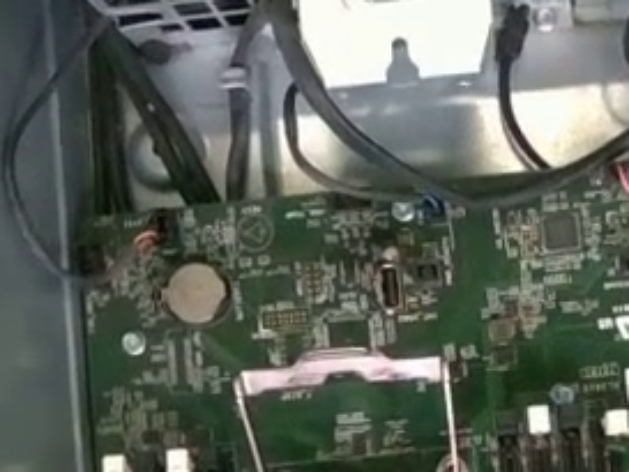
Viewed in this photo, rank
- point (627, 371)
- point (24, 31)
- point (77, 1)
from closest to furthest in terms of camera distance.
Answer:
point (627, 371), point (24, 31), point (77, 1)

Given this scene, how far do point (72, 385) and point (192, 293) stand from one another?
0.161ft

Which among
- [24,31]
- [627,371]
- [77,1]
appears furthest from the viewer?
[77,1]

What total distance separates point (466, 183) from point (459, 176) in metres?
0.02

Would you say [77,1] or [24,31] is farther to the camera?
[77,1]

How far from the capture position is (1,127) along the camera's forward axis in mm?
290

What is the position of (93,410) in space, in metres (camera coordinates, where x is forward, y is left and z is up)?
(0.317, 0.073, -0.059)

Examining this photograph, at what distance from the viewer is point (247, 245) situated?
0.32 meters

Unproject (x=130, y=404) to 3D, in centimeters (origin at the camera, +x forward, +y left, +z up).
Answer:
(31.5, 6.1, -5.7)

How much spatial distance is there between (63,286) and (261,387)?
7.3cm

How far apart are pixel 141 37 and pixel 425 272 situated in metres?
0.13

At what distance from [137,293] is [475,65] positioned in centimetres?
14.9

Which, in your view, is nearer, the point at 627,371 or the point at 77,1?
the point at 627,371

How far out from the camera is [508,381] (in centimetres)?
29.5

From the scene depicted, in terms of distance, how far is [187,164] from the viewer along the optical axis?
1.098ft

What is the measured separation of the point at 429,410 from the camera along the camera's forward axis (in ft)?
0.98

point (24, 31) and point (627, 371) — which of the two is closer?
point (627, 371)

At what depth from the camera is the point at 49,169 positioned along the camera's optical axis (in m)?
0.32

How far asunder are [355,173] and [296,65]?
0.275ft

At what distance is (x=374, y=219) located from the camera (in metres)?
0.31

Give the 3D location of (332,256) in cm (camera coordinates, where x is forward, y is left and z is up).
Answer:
(31.1, -0.7, -0.7)

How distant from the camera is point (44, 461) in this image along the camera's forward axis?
288mm

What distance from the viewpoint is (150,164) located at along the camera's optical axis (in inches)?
13.53
